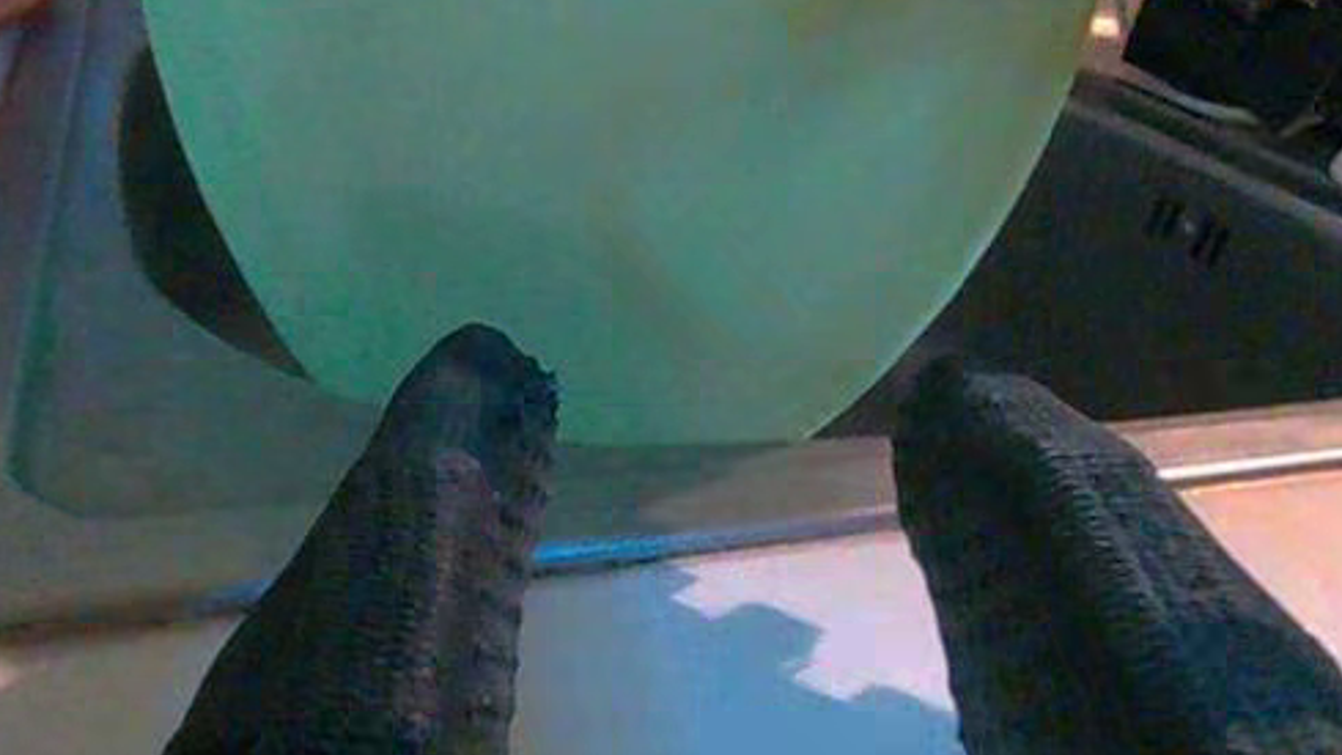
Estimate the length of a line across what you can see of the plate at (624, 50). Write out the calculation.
Actual size ≈ 15.1 cm
Endpoints: (157, 50), (1077, 50)
Size in pixels = 1077 − 157 = 920 px
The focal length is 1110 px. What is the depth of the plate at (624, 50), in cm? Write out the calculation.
Depth = focal length × actual size / size in pixels = 1110 × 15.1 / 920 = 18.2 cm
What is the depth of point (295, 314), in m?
0.201
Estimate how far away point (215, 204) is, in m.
0.196
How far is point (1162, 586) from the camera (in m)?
0.065
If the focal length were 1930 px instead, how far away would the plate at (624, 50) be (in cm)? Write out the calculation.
Depth = focal length × actual size / size in pixels = 1930 × 15.1 / 920 = 31.7 cm
